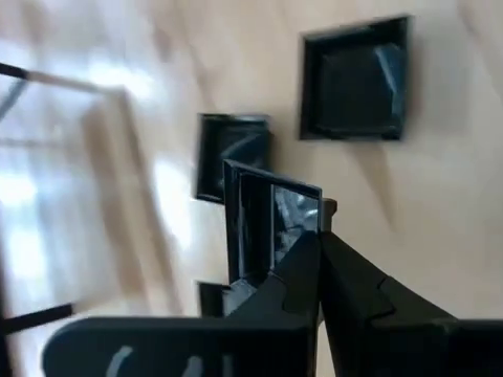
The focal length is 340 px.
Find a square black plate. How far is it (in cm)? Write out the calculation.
Pixel: (355, 56)
Endpoints: (352, 139), (355, 27)
Apparent size = √((355 − 352)² + (139 − 27)²) = 112 px
Real size ≈ 6.1 cm
Depth = focal length × real size ÷ apparent size = 340 × 6.1 ÷ 112 = 18.5 cm
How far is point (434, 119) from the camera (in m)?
0.176
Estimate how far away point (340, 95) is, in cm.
19.4
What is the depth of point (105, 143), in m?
0.346
